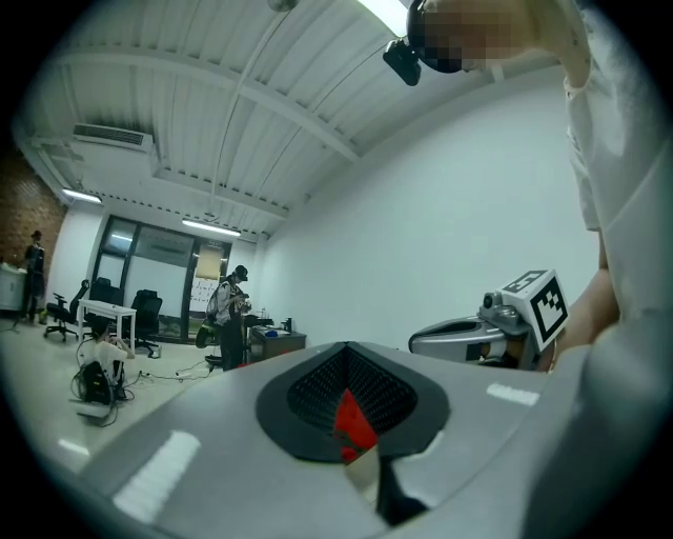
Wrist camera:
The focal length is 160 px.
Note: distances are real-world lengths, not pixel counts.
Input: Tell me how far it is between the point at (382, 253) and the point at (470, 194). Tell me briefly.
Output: roughly 0.76 metres
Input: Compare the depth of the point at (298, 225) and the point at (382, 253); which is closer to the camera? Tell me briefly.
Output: The point at (382, 253), I think.
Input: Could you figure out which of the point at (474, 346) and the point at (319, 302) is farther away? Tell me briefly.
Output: I'd go with the point at (319, 302).
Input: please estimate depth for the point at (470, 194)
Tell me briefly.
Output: It's 0.79 metres away.
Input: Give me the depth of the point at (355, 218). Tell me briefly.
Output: Depth: 1.54 metres.
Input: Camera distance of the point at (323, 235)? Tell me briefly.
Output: Its depth is about 1.91 metres.
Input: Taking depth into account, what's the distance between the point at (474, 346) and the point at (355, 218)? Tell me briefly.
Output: About 1.52 metres.
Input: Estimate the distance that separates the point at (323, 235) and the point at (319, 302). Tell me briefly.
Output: About 0.81 metres, straight-line.
